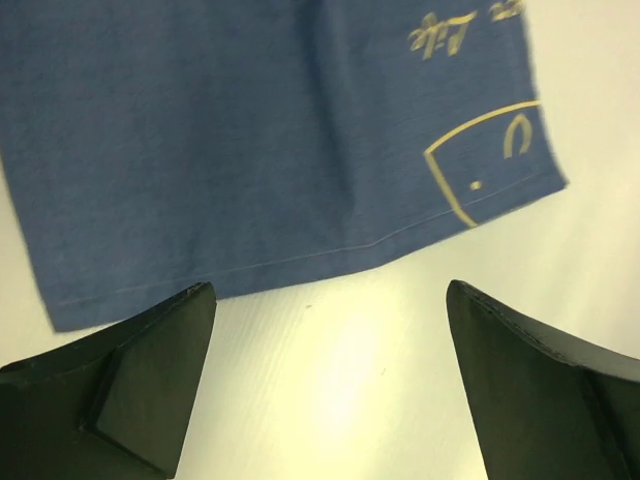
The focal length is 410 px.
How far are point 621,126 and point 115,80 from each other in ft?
1.351

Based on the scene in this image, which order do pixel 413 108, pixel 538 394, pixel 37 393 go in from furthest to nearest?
pixel 413 108 > pixel 538 394 > pixel 37 393

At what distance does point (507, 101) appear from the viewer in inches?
12.76

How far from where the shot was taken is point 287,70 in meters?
0.285

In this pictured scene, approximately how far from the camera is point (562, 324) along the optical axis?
1.177ft

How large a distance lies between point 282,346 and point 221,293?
62 millimetres

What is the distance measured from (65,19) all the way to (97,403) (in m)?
0.271

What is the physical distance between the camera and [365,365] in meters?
0.323

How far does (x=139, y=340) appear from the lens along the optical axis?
0.306 ft

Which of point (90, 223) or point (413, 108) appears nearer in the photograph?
point (90, 223)

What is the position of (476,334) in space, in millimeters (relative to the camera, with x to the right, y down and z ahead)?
(46, 28, 118)

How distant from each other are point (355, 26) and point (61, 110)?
8.14 inches

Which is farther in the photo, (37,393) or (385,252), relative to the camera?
(385,252)

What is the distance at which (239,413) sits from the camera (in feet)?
1.004

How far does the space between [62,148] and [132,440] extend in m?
0.234

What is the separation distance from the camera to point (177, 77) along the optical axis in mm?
271

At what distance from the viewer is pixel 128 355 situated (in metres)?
0.088

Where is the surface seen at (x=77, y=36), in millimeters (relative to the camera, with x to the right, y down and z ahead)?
(-154, -129, 255)

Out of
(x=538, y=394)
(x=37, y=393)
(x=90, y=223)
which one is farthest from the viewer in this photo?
(x=90, y=223)

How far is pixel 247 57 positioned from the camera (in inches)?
10.97

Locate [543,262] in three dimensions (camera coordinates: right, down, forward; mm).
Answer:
(195, 19, 347)

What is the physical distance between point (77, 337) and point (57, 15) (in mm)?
208
